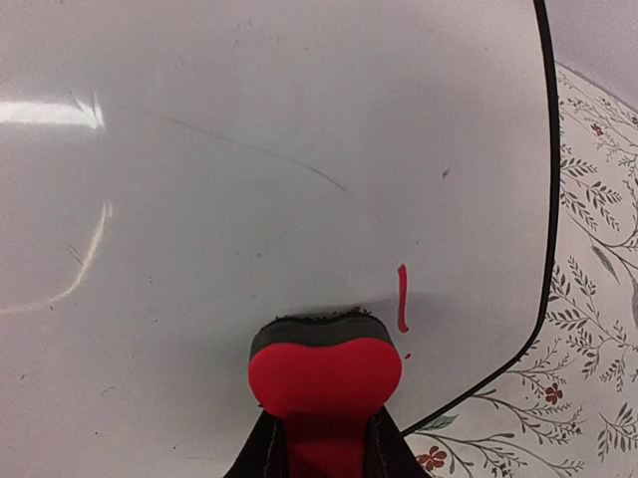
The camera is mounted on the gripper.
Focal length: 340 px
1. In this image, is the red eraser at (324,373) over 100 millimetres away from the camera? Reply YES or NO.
NO
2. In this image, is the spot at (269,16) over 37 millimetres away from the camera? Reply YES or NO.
YES
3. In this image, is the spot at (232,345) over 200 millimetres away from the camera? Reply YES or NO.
NO
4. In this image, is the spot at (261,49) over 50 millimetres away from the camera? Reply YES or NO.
YES
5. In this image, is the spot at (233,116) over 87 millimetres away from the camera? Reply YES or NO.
NO
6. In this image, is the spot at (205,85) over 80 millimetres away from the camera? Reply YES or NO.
NO
